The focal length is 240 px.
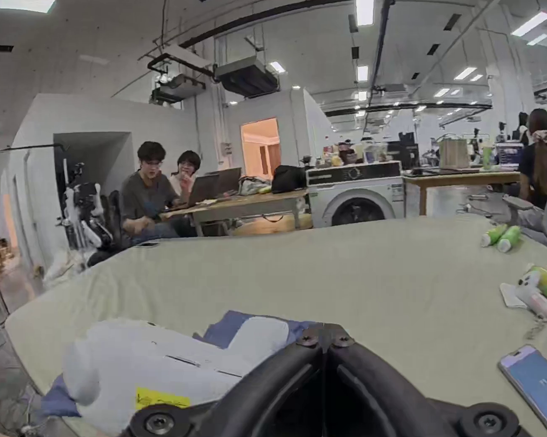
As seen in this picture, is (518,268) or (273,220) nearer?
(518,268)

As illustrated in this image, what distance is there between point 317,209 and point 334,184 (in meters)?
0.191

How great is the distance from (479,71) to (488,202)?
16.422 ft

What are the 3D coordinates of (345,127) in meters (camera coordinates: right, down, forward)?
(2.406, -3.221, 7.684)

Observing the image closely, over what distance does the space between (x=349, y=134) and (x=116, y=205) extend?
23.836ft

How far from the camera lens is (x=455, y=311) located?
335 mm

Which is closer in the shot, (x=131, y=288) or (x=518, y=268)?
(x=518, y=268)

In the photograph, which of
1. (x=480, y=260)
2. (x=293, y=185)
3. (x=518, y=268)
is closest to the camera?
(x=518, y=268)

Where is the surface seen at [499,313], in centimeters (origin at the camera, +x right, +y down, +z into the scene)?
(40.3, 18.0, 27.1)

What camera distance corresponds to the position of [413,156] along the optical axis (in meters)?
6.885

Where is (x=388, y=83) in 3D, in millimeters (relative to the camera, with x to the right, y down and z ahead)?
(3805, -4838, 6791)

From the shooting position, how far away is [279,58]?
7.128 meters

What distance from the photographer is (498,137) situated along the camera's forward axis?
10.390 ft

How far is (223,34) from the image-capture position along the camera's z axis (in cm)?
529.5

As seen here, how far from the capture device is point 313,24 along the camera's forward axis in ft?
17.777

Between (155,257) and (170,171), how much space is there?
16.670 feet

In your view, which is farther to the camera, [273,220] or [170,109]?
[170,109]

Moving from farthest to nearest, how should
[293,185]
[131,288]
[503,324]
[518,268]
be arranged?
[293,185], [131,288], [518,268], [503,324]

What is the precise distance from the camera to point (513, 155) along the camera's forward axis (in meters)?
1.099

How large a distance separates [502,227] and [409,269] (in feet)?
1.442

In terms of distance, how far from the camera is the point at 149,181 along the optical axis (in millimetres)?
1686

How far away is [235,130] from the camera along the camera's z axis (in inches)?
259.77

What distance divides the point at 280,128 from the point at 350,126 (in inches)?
114.42
